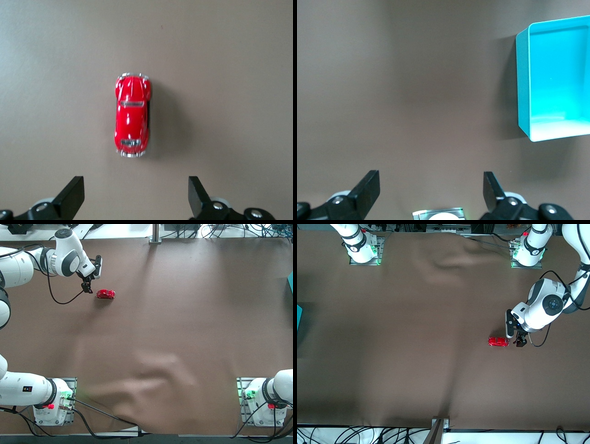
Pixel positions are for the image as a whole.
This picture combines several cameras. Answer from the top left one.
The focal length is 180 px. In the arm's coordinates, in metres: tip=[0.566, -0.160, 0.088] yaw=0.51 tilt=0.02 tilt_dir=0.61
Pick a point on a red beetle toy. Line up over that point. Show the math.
Red beetle toy: at (131, 114)
Spot straight below the gripper: (139, 155)
Error right in the picture ≈ -0.007 m
Error up in the picture ≈ 0.055 m
Picture right, in the arm's axes = (cos(yaw), sin(yaw)) = (cos(0.51), sin(0.51)) = (0.873, 0.488)
Picture up, in the arm's axes = (-sin(yaw), cos(yaw)) = (-0.488, 0.873)
Move = error right × picture right + error up × picture up = -0.007 × (0.873, 0.488) + 0.055 × (-0.488, 0.873) = (-0.033, 0.045) m
New position = tip + move = (0.566, -0.160) + (-0.033, 0.045) = (0.533, -0.115) m
Length of the move = √((-0.033)² + 0.045²) = 0.056 m
Lined up to begin with (within 0.02 m)? 0.056 ≥ 0.02, so no
